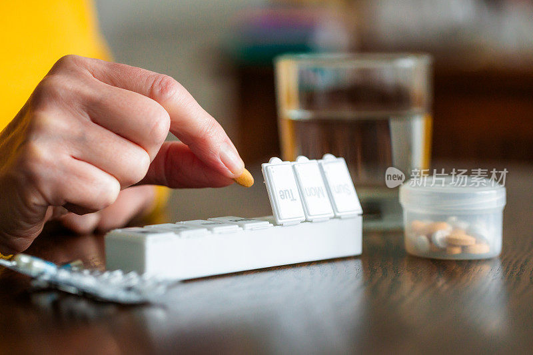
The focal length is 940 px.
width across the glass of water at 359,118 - 96mm
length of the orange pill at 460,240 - 13mm
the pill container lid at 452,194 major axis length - 47mm
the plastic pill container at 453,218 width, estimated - 43mm
